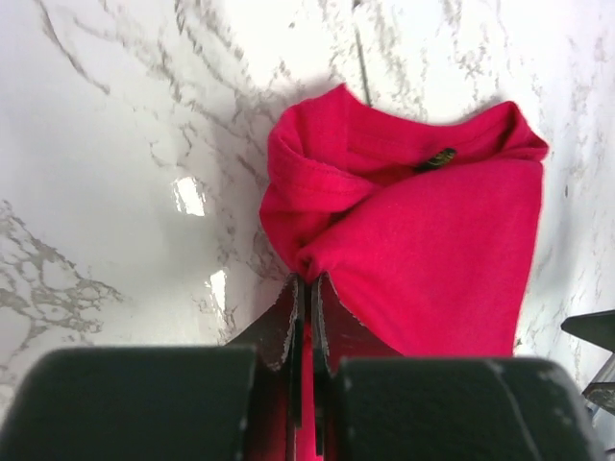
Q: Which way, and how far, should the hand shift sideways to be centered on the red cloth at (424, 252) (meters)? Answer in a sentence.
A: To line the gripper up with the red cloth at (424, 252), it needs to move 0.063 m to the right.
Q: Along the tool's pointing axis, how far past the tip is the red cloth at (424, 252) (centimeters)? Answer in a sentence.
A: Along where the gripper points, the separation between its tips and the red cloth at (424, 252) is 4.1 cm.
